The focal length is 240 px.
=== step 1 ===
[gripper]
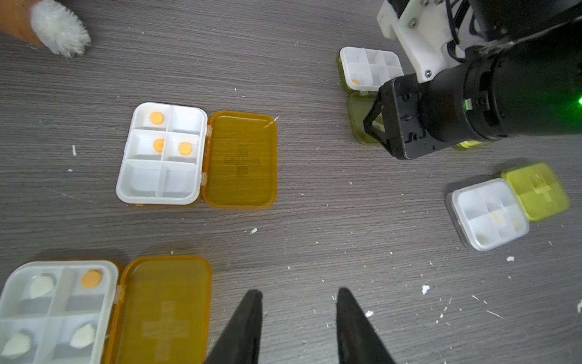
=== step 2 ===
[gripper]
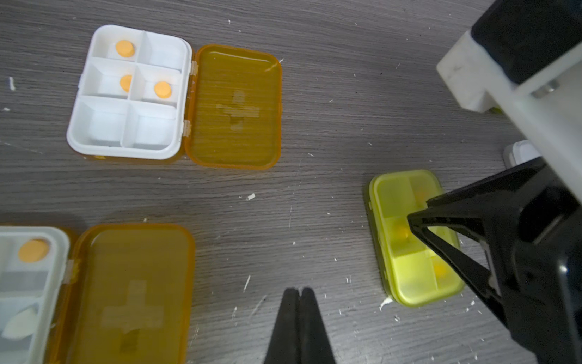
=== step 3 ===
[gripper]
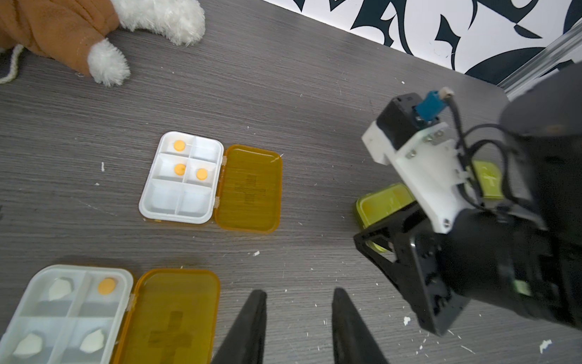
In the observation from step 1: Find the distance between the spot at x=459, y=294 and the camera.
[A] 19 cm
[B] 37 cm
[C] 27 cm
C

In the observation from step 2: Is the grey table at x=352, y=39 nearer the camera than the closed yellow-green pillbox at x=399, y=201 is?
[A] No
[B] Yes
A

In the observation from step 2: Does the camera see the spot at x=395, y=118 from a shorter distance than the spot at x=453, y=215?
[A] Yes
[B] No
B

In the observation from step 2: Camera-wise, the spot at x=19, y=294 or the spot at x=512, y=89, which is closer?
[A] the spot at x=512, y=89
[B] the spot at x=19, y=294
A

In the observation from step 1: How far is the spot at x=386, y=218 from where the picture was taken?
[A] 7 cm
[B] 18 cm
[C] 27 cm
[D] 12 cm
C

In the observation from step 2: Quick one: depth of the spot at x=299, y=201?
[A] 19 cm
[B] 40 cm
A

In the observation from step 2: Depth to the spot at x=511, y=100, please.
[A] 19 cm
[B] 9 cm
B

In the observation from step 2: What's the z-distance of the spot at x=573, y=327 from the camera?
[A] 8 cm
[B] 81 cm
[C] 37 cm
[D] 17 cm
A

